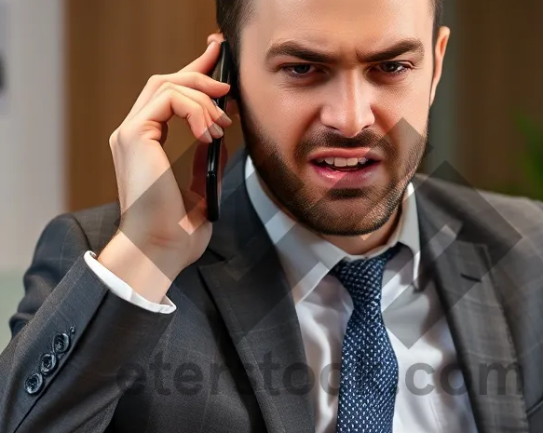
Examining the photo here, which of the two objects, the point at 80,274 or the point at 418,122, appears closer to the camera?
the point at 80,274

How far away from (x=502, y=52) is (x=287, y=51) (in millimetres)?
2045

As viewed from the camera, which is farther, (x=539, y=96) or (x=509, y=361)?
(x=539, y=96)

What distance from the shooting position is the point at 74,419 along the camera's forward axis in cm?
125

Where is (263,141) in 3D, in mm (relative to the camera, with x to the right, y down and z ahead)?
(-9, -85, 1523)

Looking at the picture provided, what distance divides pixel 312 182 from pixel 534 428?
0.40m

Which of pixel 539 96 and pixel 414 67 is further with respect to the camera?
pixel 539 96

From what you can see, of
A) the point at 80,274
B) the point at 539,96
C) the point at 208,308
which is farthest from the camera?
the point at 539,96

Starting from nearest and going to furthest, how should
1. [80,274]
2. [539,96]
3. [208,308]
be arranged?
1. [80,274]
2. [208,308]
3. [539,96]

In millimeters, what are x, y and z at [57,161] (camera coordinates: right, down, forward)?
(-516, -132, 3258)

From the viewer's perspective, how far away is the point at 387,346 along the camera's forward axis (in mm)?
1524

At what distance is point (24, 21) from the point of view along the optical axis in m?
3.22

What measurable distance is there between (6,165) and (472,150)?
119 cm

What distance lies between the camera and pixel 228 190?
1.62m

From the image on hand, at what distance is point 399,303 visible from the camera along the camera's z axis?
64.0 inches

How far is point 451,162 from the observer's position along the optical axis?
3470 mm

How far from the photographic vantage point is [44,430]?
1249 millimetres

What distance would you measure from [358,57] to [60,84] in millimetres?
1907

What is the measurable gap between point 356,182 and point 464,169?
202 cm

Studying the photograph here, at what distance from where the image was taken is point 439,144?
3521 mm

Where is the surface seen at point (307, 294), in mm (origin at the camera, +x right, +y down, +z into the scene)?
(42, 91, 1563)

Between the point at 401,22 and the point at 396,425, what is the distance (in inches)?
18.0

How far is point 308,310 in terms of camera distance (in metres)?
1.56
